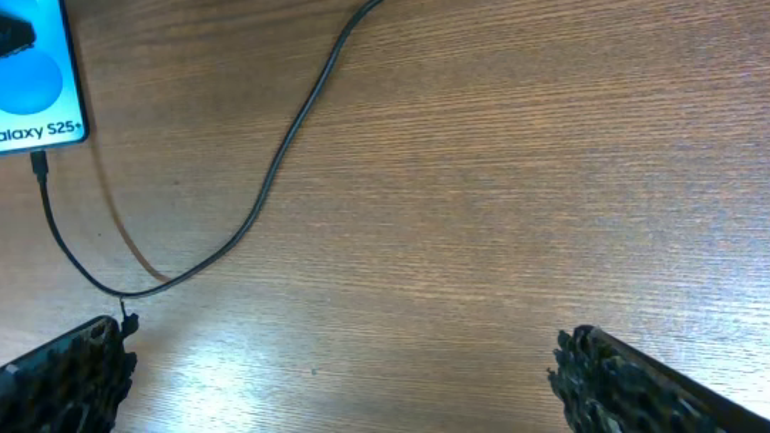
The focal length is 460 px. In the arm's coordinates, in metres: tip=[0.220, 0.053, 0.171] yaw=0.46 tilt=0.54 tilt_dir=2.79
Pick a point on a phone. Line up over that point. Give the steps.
Phone: pixel (26, 100)
Spot straight below the gripper: (471, 223)
Offset right in the picture ≈ -0.337 m
Offset up in the picture ≈ 0.080 m
Picture right, in the arm's axes = (cos(yaw), sin(yaw)) = (cos(0.46), sin(0.46)) = (0.896, 0.444)
Picture up, in the arm's axes = (-sin(yaw), cos(yaw)) = (-0.444, 0.896)
Move = offset right × picture right + offset up × picture up = -0.337 × (0.896, 0.444) + 0.080 × (-0.444, 0.896) = (-0.337, -0.078) m
New position = tip + move = (0.220, 0.053) + (-0.337, -0.078) = (-0.117, -0.025) m
Length of the move = √((-0.337)² + (-0.078)²) = 0.346 m
Lined up before moving (within 0.02 m)? 0.346 ≥ 0.02, so no
